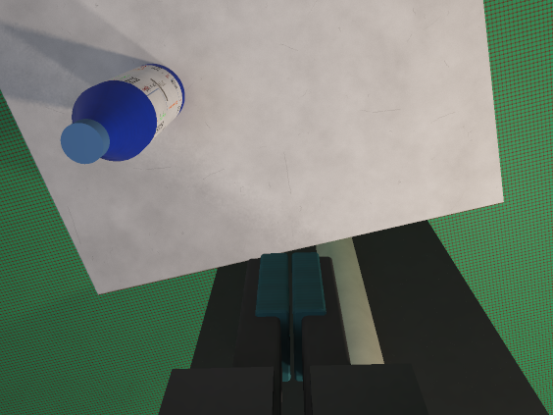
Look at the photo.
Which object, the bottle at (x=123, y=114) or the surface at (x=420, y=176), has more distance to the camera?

surface at (x=420, y=176)

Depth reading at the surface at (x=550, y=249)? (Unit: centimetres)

148.6

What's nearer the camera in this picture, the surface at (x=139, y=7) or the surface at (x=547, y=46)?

surface at (x=139, y=7)

